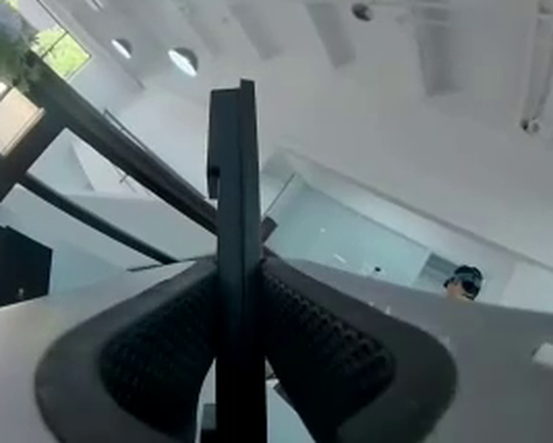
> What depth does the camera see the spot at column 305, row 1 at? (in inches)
It's roughly 116.8 inches from the lens.
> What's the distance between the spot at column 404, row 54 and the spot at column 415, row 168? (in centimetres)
Just about 124.2 centimetres.
